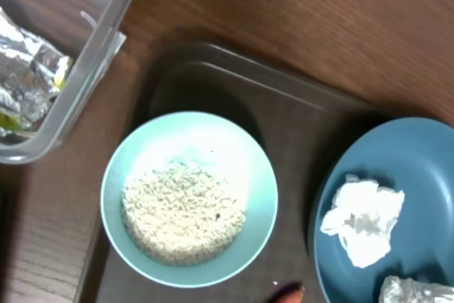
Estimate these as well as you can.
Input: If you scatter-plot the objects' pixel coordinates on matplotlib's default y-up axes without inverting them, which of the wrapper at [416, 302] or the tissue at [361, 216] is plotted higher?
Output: The wrapper.
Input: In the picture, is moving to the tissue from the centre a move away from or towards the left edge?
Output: Away from.
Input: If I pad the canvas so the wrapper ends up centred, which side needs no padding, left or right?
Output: Left.
